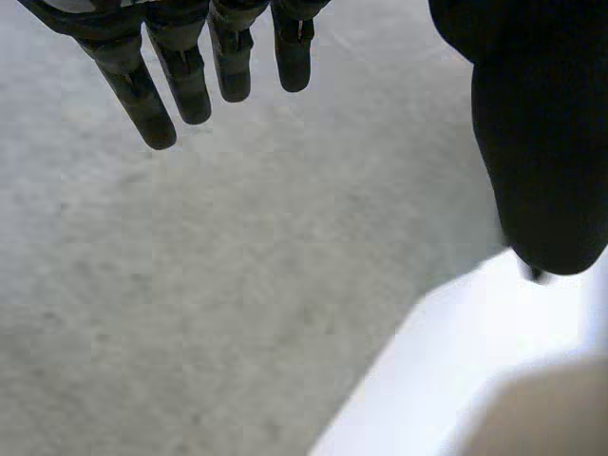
Depth estimate for point 160,201, please. Answer in centimetres. Tell me briefly.
=> About 69.5 cm.
is point 437,67 closer than 92 cm to the camera
=> No.
How far away does point 78,275 sit from the point where this was shot, in centimetres? Answer in a sentence.
=> I'd estimate 58.3 cm.
Between point 78,275 and point 234,227, how far is it, in centimetres? Tell me briefly.
=> Looks like 27.7 cm.
Tell me how far into the scene point 215,150 sits, measured from the camera. Answer in centimetres. Tell me briefly.
=> Approximately 80.2 cm.
Depth reading at point 277,239, in centimetres? Tell me briefly.
=> Around 76.7 cm.
How far does point 331,51 lie from the point of view of this shot, in centimetres? Tell me briefly.
=> Close to 114.8 cm.
